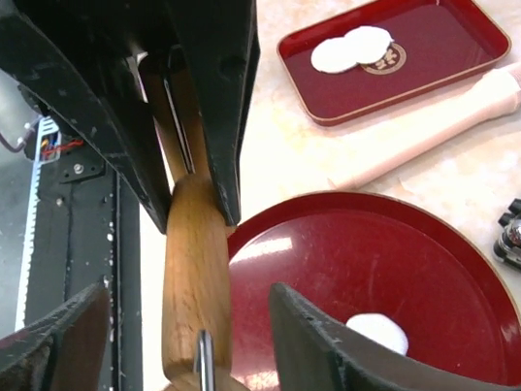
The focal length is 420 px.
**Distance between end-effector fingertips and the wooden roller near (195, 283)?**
About 0.6cm

